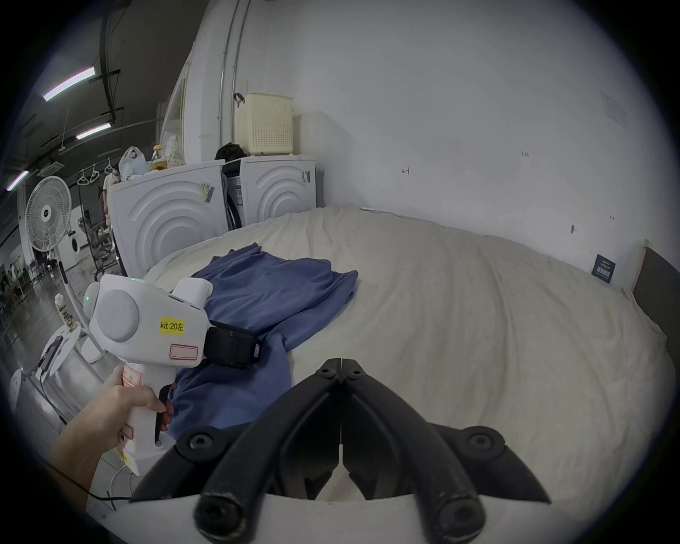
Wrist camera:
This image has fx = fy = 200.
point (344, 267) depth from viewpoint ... 475 millimeters
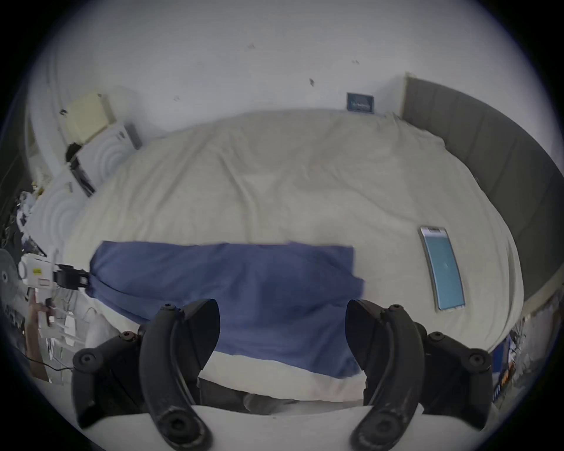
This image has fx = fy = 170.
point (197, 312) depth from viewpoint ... 81 millimeters
